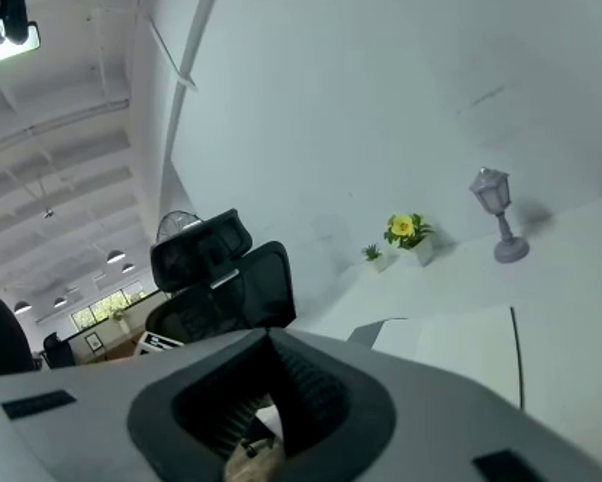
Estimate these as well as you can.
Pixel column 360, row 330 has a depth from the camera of 463 millimeters.
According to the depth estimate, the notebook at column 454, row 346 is 286 millimeters from the camera.
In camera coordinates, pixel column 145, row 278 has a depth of 4264 millimeters.
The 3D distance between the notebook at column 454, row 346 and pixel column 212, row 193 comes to 1517 millimeters.
